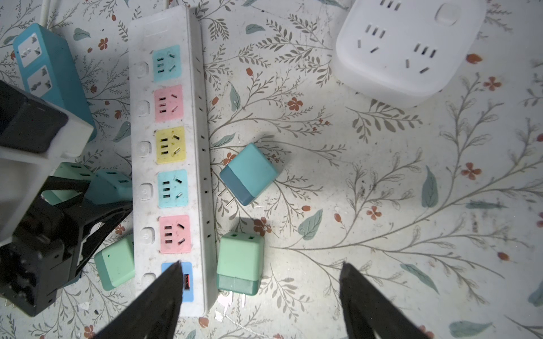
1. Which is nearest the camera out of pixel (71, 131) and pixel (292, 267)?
pixel (71, 131)
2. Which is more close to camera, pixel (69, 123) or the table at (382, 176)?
pixel (69, 123)
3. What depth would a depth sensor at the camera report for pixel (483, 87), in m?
0.170
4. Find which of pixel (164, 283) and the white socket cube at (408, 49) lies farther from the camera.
white socket cube at (408, 49)
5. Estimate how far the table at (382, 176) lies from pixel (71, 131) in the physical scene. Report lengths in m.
0.260
